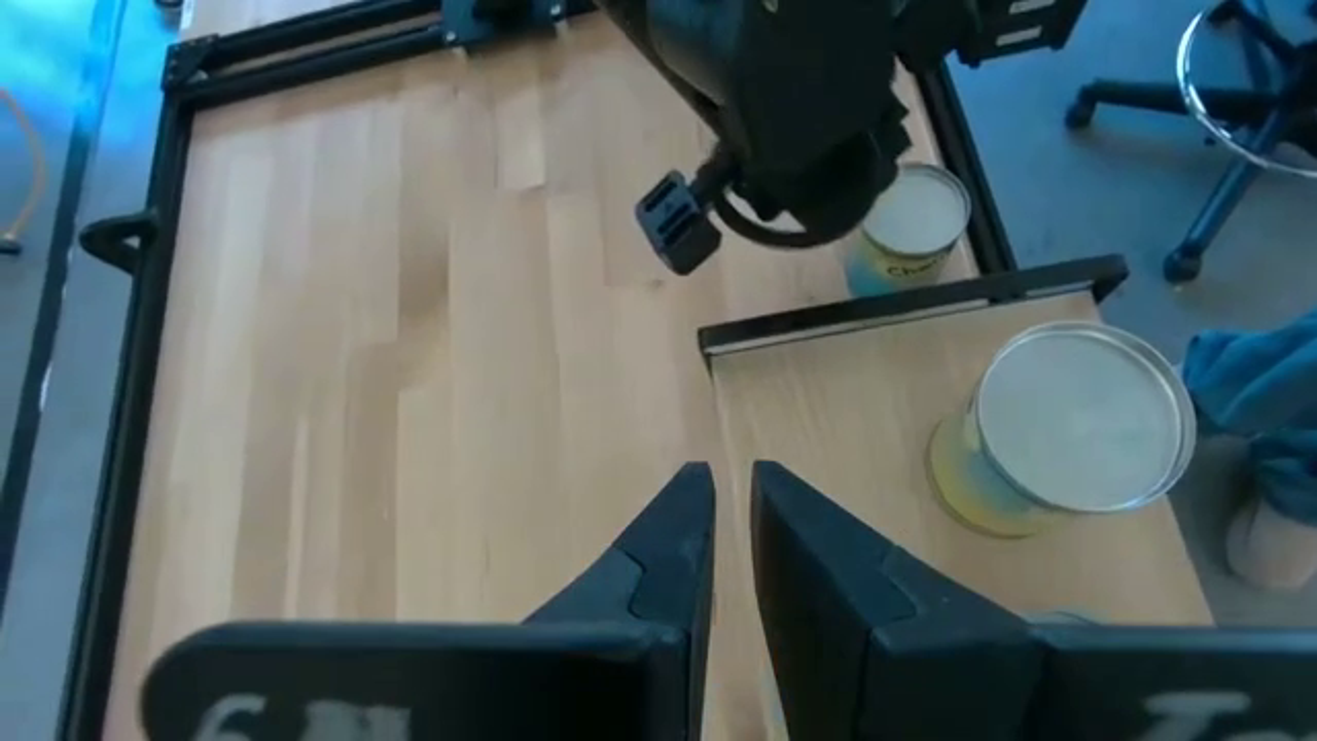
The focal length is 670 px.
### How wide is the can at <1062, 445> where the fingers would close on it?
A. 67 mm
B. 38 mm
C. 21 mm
A.

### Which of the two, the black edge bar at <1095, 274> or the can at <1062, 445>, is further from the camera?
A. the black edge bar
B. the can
A.

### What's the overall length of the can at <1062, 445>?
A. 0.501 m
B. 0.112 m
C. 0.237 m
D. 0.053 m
B.

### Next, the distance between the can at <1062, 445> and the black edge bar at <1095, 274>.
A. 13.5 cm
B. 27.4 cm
A.

